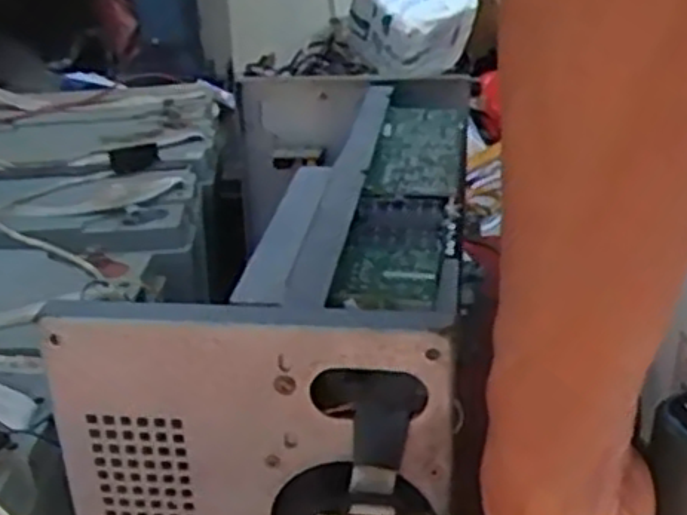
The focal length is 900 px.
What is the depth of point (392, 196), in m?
0.533
